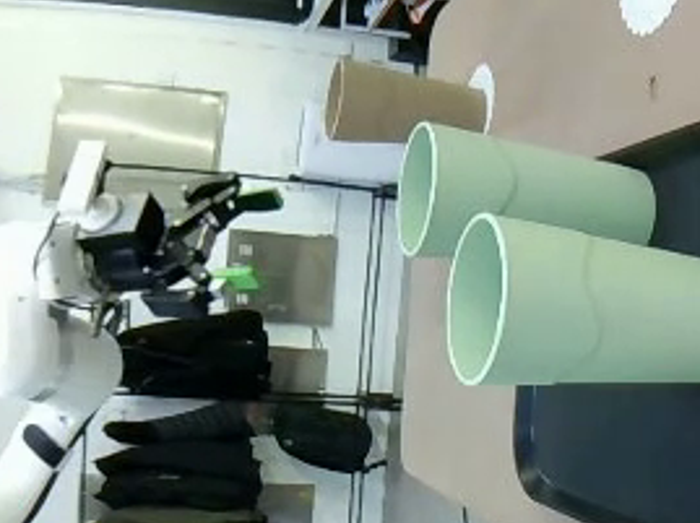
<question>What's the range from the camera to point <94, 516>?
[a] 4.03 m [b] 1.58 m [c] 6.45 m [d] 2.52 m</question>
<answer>a</answer>
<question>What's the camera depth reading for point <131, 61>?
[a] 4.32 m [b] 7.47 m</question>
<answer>a</answer>
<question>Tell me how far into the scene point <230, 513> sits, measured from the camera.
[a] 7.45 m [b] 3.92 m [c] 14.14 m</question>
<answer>b</answer>
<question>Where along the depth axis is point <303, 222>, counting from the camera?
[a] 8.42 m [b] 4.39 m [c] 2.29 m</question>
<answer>b</answer>
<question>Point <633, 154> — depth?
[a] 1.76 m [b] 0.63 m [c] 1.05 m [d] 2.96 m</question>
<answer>b</answer>
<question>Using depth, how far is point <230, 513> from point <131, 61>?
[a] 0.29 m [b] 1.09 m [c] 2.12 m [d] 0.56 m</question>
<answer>c</answer>
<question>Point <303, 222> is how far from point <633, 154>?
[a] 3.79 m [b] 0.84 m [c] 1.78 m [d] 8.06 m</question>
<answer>a</answer>
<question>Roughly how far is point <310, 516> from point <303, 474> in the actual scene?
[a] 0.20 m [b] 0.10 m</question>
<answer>a</answer>
